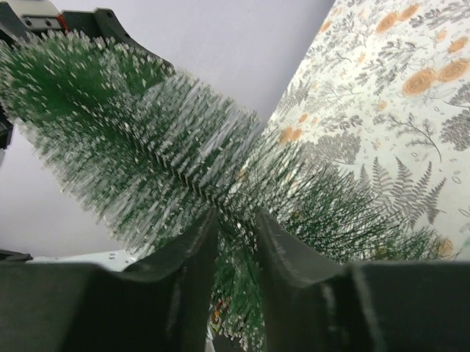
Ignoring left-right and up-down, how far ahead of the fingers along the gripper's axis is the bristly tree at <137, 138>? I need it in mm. 44 millimeters ahead.
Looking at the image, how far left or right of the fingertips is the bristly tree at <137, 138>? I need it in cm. Around 5.6 centimeters left.
